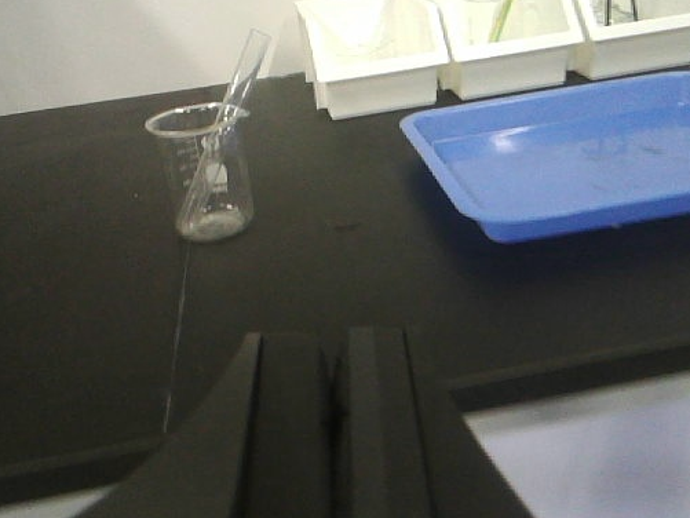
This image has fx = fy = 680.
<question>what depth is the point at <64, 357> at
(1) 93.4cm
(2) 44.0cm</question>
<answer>(2)</answer>
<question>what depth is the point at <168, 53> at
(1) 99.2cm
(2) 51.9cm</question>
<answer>(1)</answer>
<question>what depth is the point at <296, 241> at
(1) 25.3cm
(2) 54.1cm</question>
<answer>(2)</answer>
